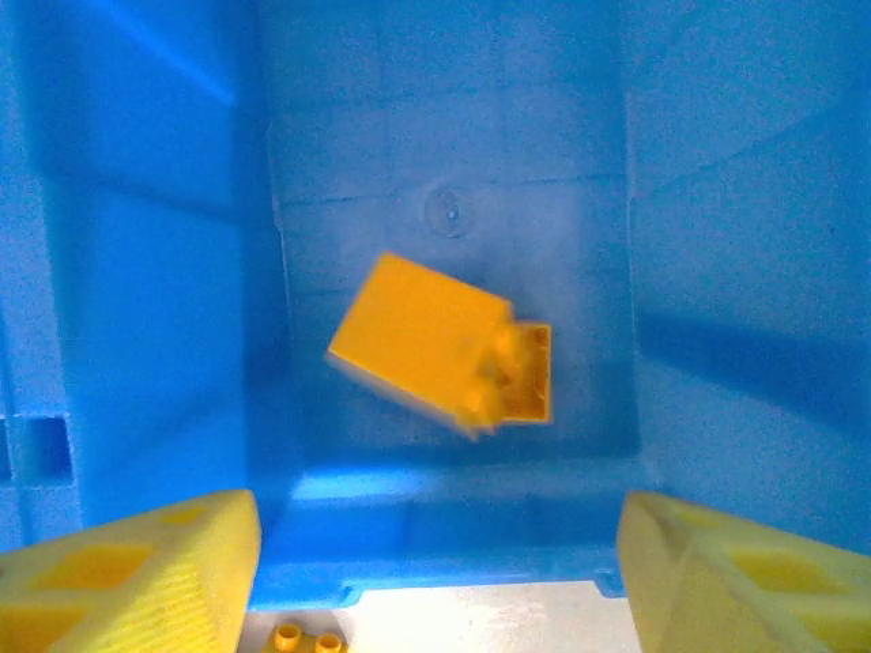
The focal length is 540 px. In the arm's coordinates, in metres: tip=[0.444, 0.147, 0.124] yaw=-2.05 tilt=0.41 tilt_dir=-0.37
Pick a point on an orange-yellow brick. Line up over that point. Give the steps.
Orange-yellow brick: pixel (430, 357)
Where the gripper would land: (452, 400)
Gap right in the image ≈ -0.005 m
Gap up in the image ≈ 0.021 m
Image right, in the arm's axes = (cos(yaw), sin(yaw)) = (cos(-2.05), sin(-2.05)) = (-0.461, -0.887)
Image up, in the arm's axes = (-sin(yaw), cos(yaw)) = (0.887, -0.461)
Move = gap right × image right + gap up × image up = -0.005 × (-0.461, -0.887) + 0.021 × (0.887, -0.461) = (0.021, -0.005) m
New position = tip + move = (0.444, 0.147) + (0.021, -0.005) = (0.465, 0.142) m
Distance to move = √(0.021² + (-0.005)²) = 0.022 m
Lined up to begin with (within 0.02 m)? 0.022 ≥ 0.02, so no
